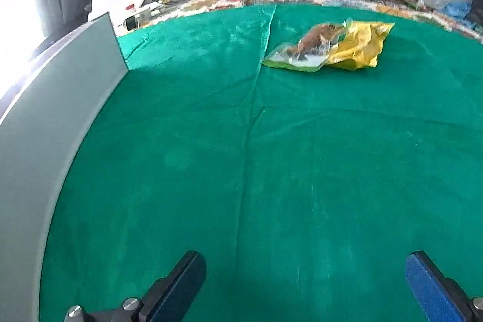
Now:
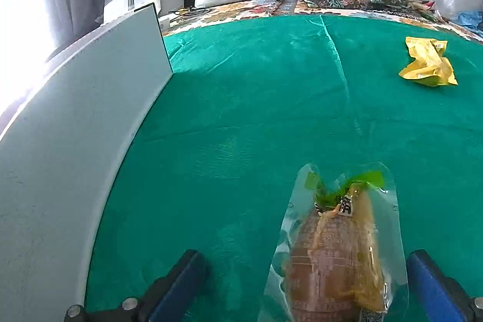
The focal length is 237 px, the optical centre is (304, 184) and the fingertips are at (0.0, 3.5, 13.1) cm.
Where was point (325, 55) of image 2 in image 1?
[256, 45]
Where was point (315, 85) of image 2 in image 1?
[232, 76]
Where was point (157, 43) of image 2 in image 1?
[111, 48]
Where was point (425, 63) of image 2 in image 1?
[352, 47]
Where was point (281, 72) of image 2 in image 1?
[211, 65]
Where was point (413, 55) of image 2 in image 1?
[348, 40]
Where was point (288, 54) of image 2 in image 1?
[222, 47]
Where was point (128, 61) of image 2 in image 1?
[82, 70]
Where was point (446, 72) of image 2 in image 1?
[371, 54]
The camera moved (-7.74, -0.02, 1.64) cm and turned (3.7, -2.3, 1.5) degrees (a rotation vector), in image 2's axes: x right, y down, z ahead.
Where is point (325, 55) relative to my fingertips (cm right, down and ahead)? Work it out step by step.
Same point in image 1: (256, 45)
Lens distortion: too large to triangulate
Estimated depth ≈ 24.6 cm
Right of the camera ≈ 2.5 cm
Down from the camera ≈ -15.1 cm
Offset = (right, down, depth) - fingertips = (2.5, -15.1, 24.6) - (0.0, 3.5, 13.1) = (2.5, -18.6, 11.5) cm
Would closing now pinch that exact spot? no
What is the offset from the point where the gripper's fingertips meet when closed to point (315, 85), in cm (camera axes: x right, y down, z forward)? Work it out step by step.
Same point in image 1: (232, 76)
Lens distortion: too large to triangulate
Estimated depth ≈ 20.3 cm
Right of the camera ≈ 1.0 cm
Down from the camera ≈ -9.0 cm
Offset = (right, down, depth) - fingertips = (1.0, -9.0, 20.3) - (0.0, 3.5, 13.1) = (1.0, -12.5, 7.2) cm
Would closing now pinch that exact spot? no
